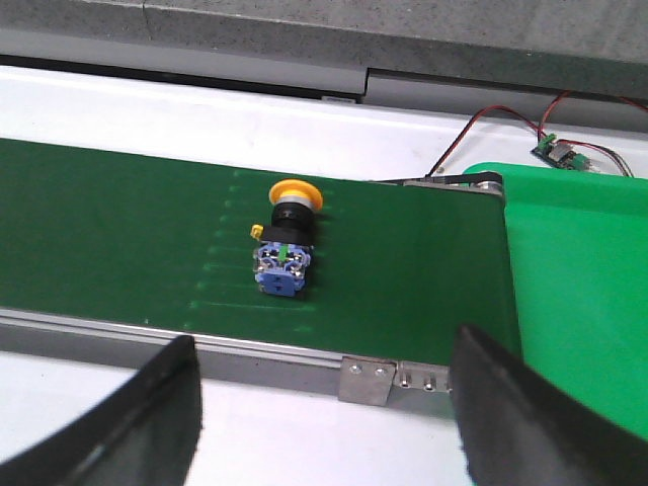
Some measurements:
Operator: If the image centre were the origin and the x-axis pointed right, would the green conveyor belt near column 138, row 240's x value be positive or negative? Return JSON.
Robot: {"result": "negative"}
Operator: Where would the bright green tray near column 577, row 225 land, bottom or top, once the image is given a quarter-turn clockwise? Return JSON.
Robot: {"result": "bottom"}
